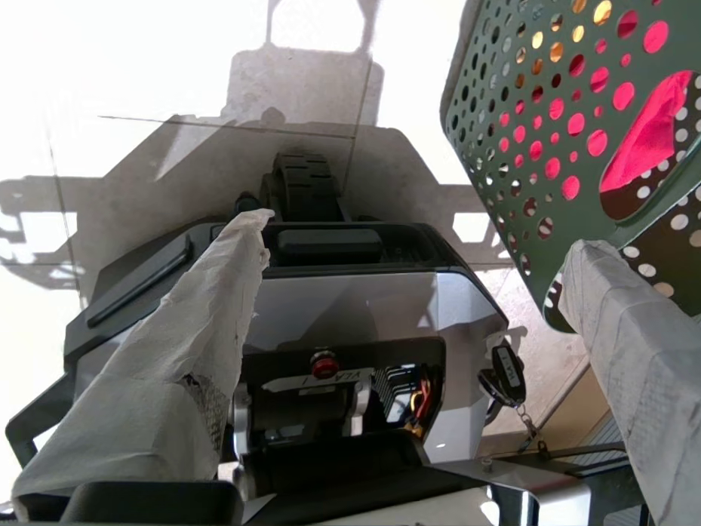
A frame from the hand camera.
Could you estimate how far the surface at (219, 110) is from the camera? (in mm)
Somewhere near 592 mm.

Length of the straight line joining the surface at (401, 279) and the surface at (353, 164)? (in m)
roughly 0.281 m

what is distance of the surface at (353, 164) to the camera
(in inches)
Roughly 27.1 in.

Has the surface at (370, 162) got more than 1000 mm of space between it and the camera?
Nope.

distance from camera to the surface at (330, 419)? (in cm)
The depth is 62.4 cm.

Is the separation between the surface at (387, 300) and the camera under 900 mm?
Yep.

